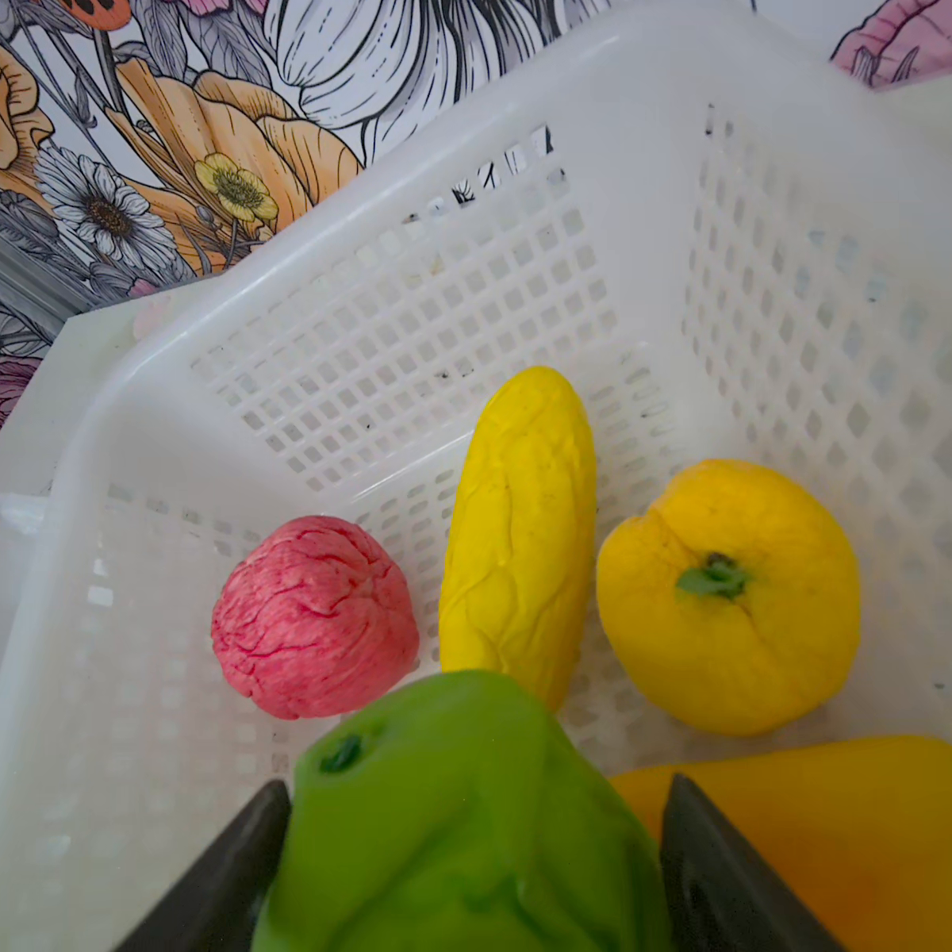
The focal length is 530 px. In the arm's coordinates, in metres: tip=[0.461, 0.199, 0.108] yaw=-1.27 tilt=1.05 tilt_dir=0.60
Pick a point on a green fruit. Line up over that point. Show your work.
Green fruit: at (455, 823)
Going straight down, the gripper lands at: (471, 809)
Offset right in the picture ≈ 0.011 m (measured in the arm's xy plane; from this camera angle, the point appears left of the landing spot)
Offset up in the picture ≈ -0.002 m
Picture right, in the arm's axes = (cos(yaw), sin(yaw)) = (cos(-1.27), sin(-1.27)) = (0.296, -0.955)
Picture up, in the arm's axes = (-sin(yaw), cos(yaw)) = (0.955, 0.296)
Move = offset right · picture right + offset up · picture up = 0.011 · (0.296, -0.955) + (-0.002) · (0.955, 0.296) = (0.001, -0.011) m
New position = tip + move = (0.461, 0.199) + (0.001, -0.011) = (0.462, 0.188) m
Distance to move = √(0.001² + (-0.011)²) = 0.011 m
Lined up to begin with (within 0.02 m)? 0.011 < 0.02, so yes
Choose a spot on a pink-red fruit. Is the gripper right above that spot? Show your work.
Pink-red fruit: at (315, 617)
Going straight down, the gripper lands at: (471, 809)
Offset right in the picture ≈ -0.075 m
Offset up in the picture ≈ 0.053 m
Picture right, in the arm's axes = (cos(yaw), sin(yaw)) = (cos(-1.27), sin(-1.27)) = (0.296, -0.955)
Picture up, in the arm's axes = (-sin(yaw), cos(yaw)) = (0.955, 0.296)
Move = offset right · picture right + offset up · picture up = -0.075 · (0.296, -0.955) + 0.053 · (0.955, 0.296) = (0.028, 0.087) m
New position = tip + move = (0.461, 0.199) + (0.028, 0.087) = (0.489, 0.286) m
Distance to move = √(0.028² + 0.087²) = 0.091 m
Lined up (within 0.02 m)? 0.091 ≥ 0.02, so no
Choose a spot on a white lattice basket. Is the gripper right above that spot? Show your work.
White lattice basket: at (431, 330)
Going straight down, the gripper lands at: (471, 809)
Offset right in the picture ≈ -0.043 m
Offset up in the picture ≈ 0.173 m
Picture right, in the arm's axes = (cos(yaw), sin(yaw)) = (cos(-1.27), sin(-1.27)) = (0.296, -0.955)
Picture up, in the arm's axes = (-sin(yaw), cos(yaw)) = (0.955, 0.296)
Move = offset right · picture right + offset up · picture up = -0.043 · (0.296, -0.955) + 0.173 · (0.955, 0.296) = (0.152, 0.092) m
New position = tip + move = (0.461, 0.199) + (0.152, 0.092) = (0.613, 0.291) m
Distance to move = √(0.152² + 0.092²) = 0.178 m
Lined up (within 0.02 m)? 0.178 ≥ 0.02, so no
